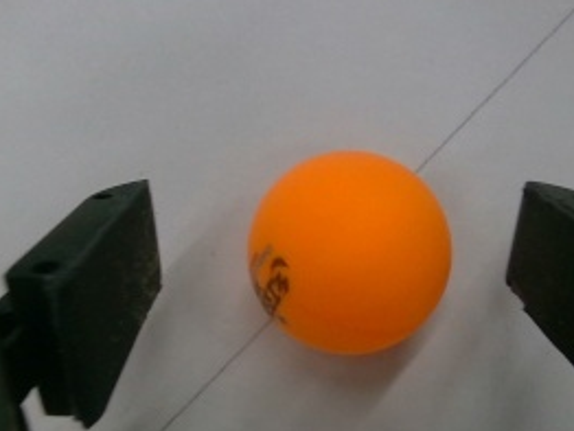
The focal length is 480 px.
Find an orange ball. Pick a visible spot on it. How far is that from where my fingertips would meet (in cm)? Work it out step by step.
Where the fingertips would meet: at (325, 231), depth ≈ 10.8 cm
Orange ball: at (351, 254), depth ≈ 7.6 cm
Ahead = object depth - fingertip depth = 7.6 - 10.8 = -3.2 cm
Right of the fingertips ≈ 0.3 cm
Down from the fingertips ≈ 0.5 cm
Straight-line distance = sqrt(ahead^2 + right^2 + down^2) = sqrt((-3.2)^2 + 0.3^2 + 0.5^2) = 3.3 cm
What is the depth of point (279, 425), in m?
0.103
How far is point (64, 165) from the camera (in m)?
0.118
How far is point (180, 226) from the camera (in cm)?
11.5
